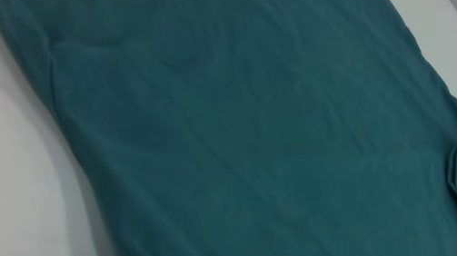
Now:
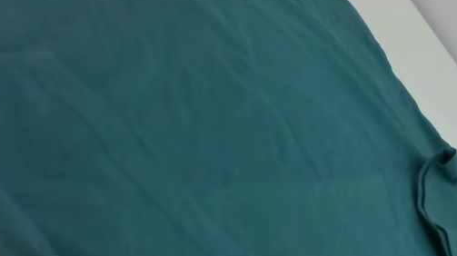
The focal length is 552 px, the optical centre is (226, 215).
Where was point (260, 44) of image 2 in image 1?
[305, 33]
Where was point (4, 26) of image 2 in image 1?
[103, 23]
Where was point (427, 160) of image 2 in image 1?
out of view
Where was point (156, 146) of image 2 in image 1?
[229, 124]
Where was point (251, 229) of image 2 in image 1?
[309, 195]
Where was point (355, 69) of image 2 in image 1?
[389, 54]
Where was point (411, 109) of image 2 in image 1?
[441, 91]
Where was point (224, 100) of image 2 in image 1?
[279, 84]
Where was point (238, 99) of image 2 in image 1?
[290, 83]
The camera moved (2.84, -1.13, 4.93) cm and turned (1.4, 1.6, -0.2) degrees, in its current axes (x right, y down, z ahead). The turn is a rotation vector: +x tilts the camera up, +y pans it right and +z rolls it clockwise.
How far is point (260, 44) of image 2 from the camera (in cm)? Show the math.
Same point in image 1: (305, 33)
Lens distortion: small
Corrected for the turn = (305, 33) rotated by (-1.4, -1.6, 0.2) degrees = (289, 49)
Shift in x = 289 - 260 = 29 px
Pixels from centre = 289 - 226 = 63 px
Depth = (focal length * move right - pixels from centre * move ahead) / shift = (552 * 2.84 - 63 * 4.93) / 29 = (1567.68 - 310.59) / 29 = 1257.09 / 29 = 43.3 cm
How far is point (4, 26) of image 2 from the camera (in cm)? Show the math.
Same point in image 1: (103, 23)
Lens distortion: small
Corrected for the turn = (103, 23) rotated by (-1.4, -1.6, 0.2) degrees = (88, 36)
Shift in x = 88 - 4 = 84 px
Pixels from centre = 88 - 226 = -138 px
Depth = (focal length * move right - pixels from centre * move ahead) / shift = (552 * 2.84 - (-138) * 4.93) / 84 = (1567.68 - (-680.34)) / 84 = 2248.02 / 84 = 26.8 cm
